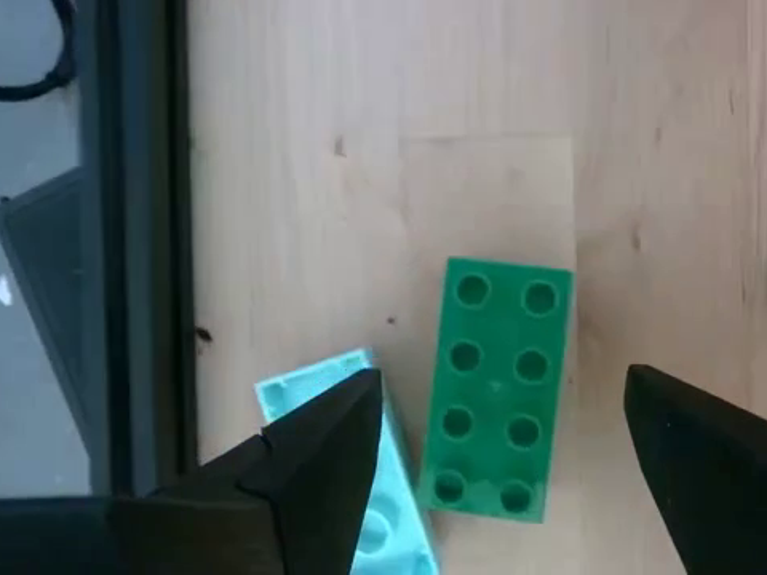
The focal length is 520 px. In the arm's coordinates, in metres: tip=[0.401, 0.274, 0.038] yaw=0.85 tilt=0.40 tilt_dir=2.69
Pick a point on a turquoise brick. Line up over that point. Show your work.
Turquoise brick: at (393, 508)
Spot straight below the gripper: (502, 376)
Gap right in the image ~ -0.029 m
Gap up in the image ~ -0.036 m
Image right, in the arm's axes = (cos(yaw), sin(yaw)) = (cos(0.85), sin(0.85)) = (0.660, 0.751)
Image up, in the arm's axes = (-sin(yaw), cos(yaw)) = (-0.751, 0.660)
Move = gap right * image right + gap up * image up = -0.029 * (0.660, 0.751) + (-0.036) * (-0.751, 0.660) = (0.008, -0.046) m
Goal = tip + move = (0.401, 0.274) + (0.008, -0.046) = (0.409, 0.228) m
Length of the move = sqrt(0.008**2 + (-0.046)**2) = 0.047 m
Lined up already (within 0.02 m)? 0.047 >= 0.02, so no
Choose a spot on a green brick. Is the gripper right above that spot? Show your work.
Green brick: at (496, 388)
Spot straight below the gripper: (502, 376)
Gap right in the image ~ -0.002 m
Gap up in the image ~ -0.003 m
Image right, in the arm's axes = (cos(yaw), sin(yaw)) = (cos(0.85), sin(0.85)) = (0.660, 0.751)
Image up, in the arm's axes = (-sin(yaw), cos(yaw)) = (-0.751, 0.660)
Move = gap right * image right + gap up * image up = -0.002 * (0.660, 0.751) + (-0.003) * (-0.751, 0.660) = (0.001, -0.003) m
Goal = tip + move = (0.401, 0.274) + (0.001, -0.003) = (0.402, 0.271) m
Length of the move = sqrt(0.001**2 + (-0.003)**2) = 0.003 m
Lined up (within 0.02 m)? 0.003 < 0.02, so yes
